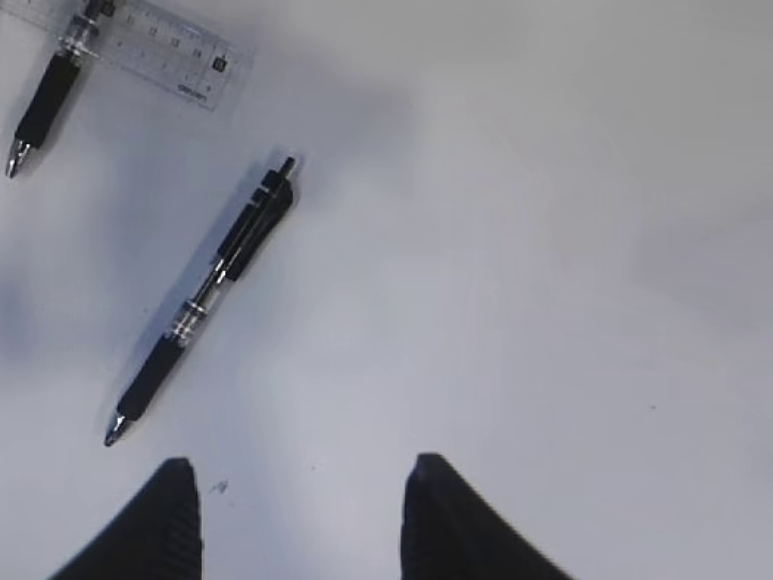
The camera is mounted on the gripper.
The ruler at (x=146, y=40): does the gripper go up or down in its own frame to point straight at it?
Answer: You'd move up.
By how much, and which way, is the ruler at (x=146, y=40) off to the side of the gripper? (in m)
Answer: Around 0.058 m left.
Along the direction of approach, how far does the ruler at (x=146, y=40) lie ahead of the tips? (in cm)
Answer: 22.6 cm more.
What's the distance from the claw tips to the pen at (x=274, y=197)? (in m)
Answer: The gap is 0.200 m.
